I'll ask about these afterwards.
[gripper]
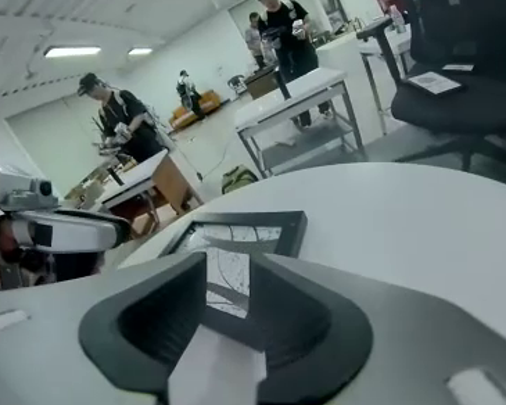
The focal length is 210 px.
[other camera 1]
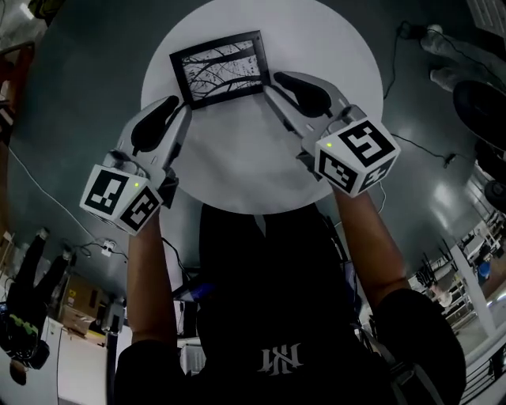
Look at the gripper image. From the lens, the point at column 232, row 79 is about 491 centimetres away.
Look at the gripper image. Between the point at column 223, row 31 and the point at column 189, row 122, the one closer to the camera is the point at column 223, row 31.
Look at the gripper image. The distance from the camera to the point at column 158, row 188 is 139 centimetres.
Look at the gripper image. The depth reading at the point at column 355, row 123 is 113 centimetres.
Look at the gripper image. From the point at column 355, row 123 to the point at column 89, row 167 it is 480 centimetres.
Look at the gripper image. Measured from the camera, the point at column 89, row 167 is 366 centimetres away.
